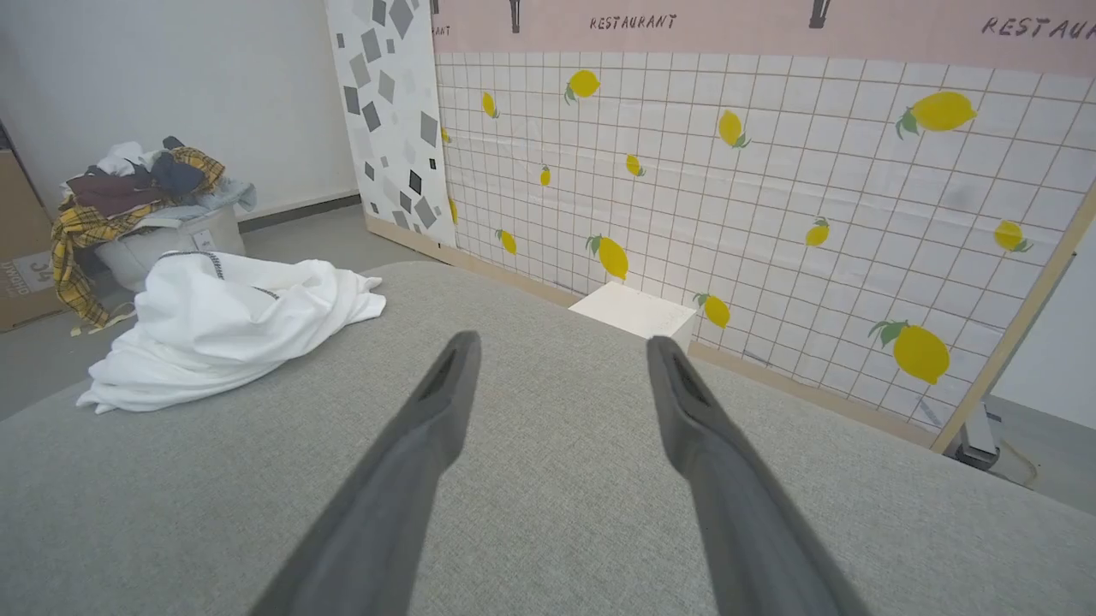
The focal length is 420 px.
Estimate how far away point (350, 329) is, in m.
0.424
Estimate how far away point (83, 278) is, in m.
1.130
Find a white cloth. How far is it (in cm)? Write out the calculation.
Location: (215, 334)
Edge pixels: (205, 253), (240, 385)
Apparent size = √((240 − 205)² + (385 − 253)²) = 137 px
Actual size ≈ 11.2 cm
Distance = focal length × actual size ÷ apparent size = 420 × 11.2 ÷ 137 = 34.3 cm
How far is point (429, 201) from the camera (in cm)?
137.7
